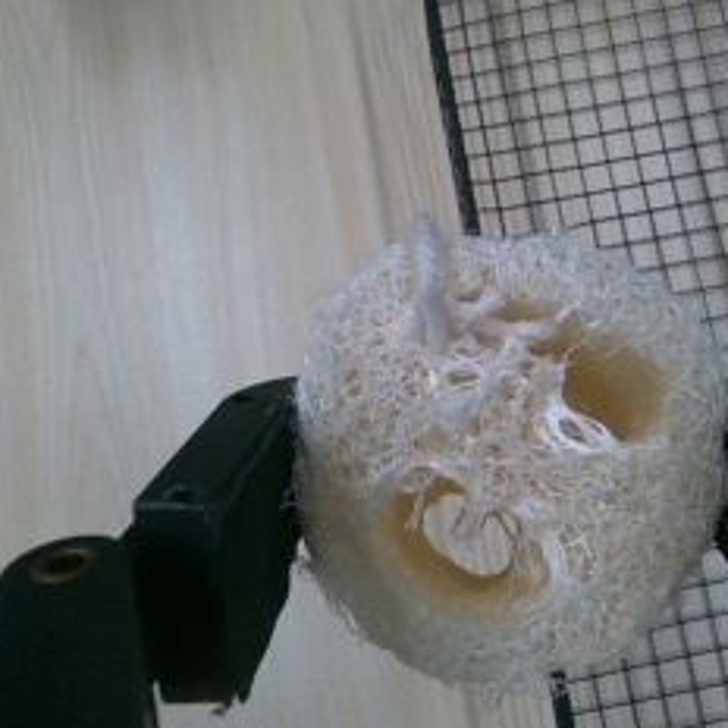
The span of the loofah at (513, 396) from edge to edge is 51 millimeters.
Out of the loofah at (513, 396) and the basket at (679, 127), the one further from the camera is the basket.
